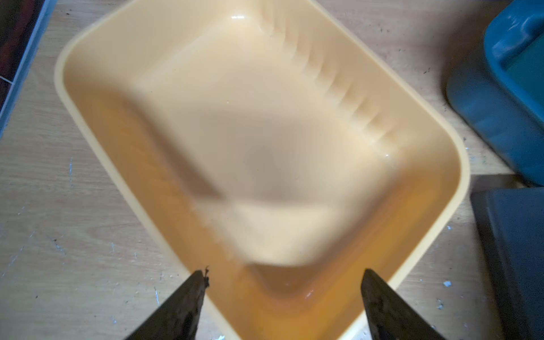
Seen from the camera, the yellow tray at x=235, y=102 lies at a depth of 24cm.
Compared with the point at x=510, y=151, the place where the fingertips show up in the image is lower.
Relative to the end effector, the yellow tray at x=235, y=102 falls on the left.
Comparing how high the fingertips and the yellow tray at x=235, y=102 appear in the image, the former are lower.
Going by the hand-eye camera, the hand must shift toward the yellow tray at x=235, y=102 up.
